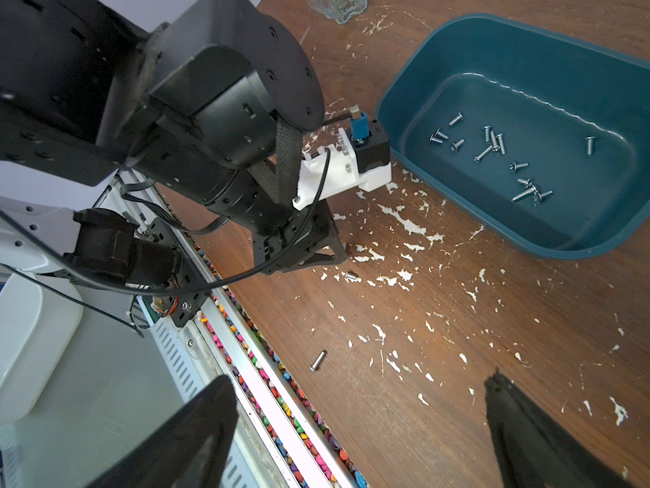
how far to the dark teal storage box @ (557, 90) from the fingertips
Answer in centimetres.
33.2 centimeters

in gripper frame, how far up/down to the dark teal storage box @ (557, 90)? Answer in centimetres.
up by 8.8 centimeters

